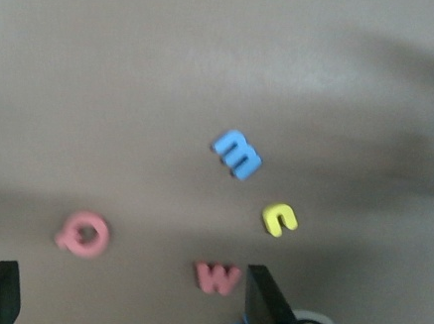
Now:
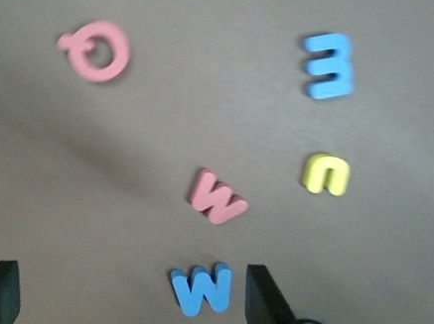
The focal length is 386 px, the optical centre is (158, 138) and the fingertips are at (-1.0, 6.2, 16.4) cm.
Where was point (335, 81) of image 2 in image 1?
[248, 160]
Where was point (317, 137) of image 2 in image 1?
[258, 200]
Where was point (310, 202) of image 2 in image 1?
[280, 242]
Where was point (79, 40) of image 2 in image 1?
[69, 234]
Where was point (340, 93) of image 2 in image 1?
[255, 165]
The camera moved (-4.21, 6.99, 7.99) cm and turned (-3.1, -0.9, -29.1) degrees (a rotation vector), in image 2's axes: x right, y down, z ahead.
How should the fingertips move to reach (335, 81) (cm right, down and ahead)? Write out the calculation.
Same point in image 1: (248, 160)
Lens distortion: small
Without the rotation = (248, 160) rotated by (3.1, 0.9, 29.1) degrees = (237, 182)
Parallax in y = 182 − 81 = 101 px
Pixels from centre = 182 − 138 = 44 px
Depth = (focal length × move down − pixels from centre × move ahead) / parallax = (386 × 6.99 − 44 × 7.99) / 101 = (2698.14 − 351.56) / 101 = 2346.58 / 101 = 23.2 cm
Right of the camera = (x − centre x) × depth / focal length = (335 − 158) × 23.2 / 386 = 10.6 cm
Down from the camera = (y − centre y) × depth / focal length = (81 − 138) × 23.2 / 386 = -3.4 cm
Offset = (right, down, depth) − fingertips = (10.6, -3.4, 23.2) − (-1.0, 6.2, 16.4) = (11.6, -9.6, 6.8) cm
Between the fingers? no
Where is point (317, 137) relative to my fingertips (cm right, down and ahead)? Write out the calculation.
Same point in image 1: (258, 200)
Lens distortion: small
Without the rotation = (258, 200) rotated by (3.1, 0.9, 29.1) degrees = (226, 222)
Parallax in x = 226 − 317 = -91 px
Pixels from centre = 226 − 158 = 68 px
Depth = (focal length × move right − pixels from centre × move ahead) / parallax = (386 × (-4.21) − 68 × 7.99) / (-91) = (-1625.06 − 543.32) / (-91) = -2168.38 / (-91) = 23.8 cm
Right of the camera = (x − centre x) × depth / focal length = (317 − 158) × 23.8 / 386 = 9.8 cm
Down from the camera = (y − centre y) × depth / focal length = (137 − 138) × 23.8 / 386 = -0.1 cm
Offset = (right, down, depth) − fingertips = (9.8, -0.1, 23.8) − (-1.0, 6.2, 16.4) = (10.8, -6.3, 7.4) cm
Between the fingers? no
